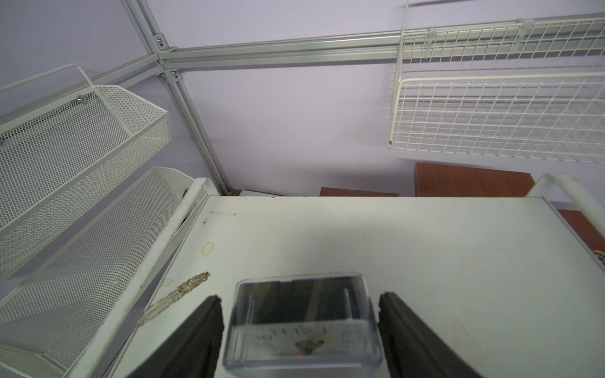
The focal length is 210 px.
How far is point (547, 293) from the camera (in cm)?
12.2
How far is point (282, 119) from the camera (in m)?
0.489
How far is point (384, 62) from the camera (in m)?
0.352
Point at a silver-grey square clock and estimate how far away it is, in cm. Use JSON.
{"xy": [302, 313], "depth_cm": 8.2}
